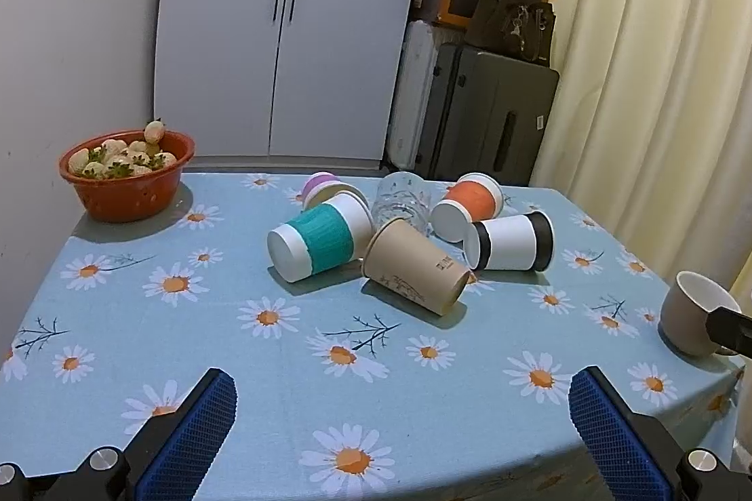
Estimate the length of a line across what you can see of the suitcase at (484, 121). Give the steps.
Actual span ≈ 43.3 cm
Edges: (426, 106), (543, 137)
Apparent span = √((543 − 426)² + (137 − 106)²) = 121 px
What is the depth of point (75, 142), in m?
0.80
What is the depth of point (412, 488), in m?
0.24
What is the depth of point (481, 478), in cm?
25.9
